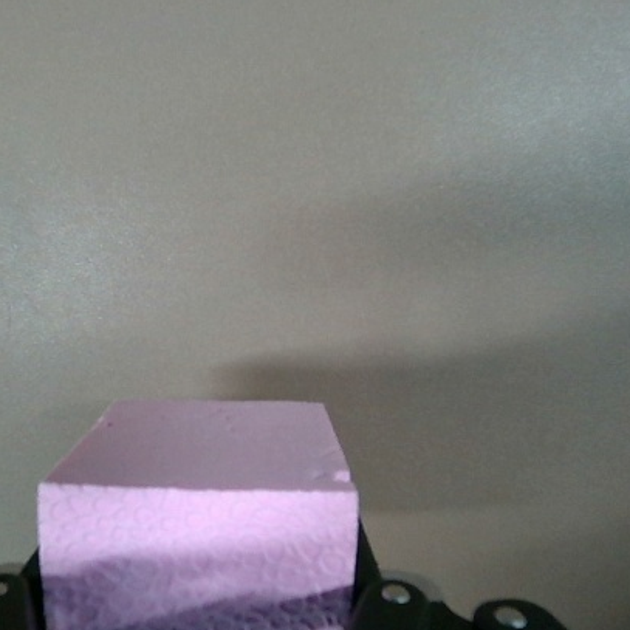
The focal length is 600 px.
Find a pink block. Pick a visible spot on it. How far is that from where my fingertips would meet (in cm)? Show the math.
Where the fingertips would meet: at (211, 552), depth ≈ 16.4 cm
Pink block: at (198, 520), depth ≈ 11.7 cm
Ahead = object depth − fingertip depth = 11.7 − 16.4 = -4.7 cm
Right of the fingertips ≈ 0.0 cm
Down from the fingertips ≈ -2.4 cm
Straight-line distance = √(ahead² + right² + down²) = √((-4.7)² + 0.0² + (-2.4)²) = 5.3 cm
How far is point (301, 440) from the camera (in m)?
0.14
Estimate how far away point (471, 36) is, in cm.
20.3
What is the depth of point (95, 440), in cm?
14.4
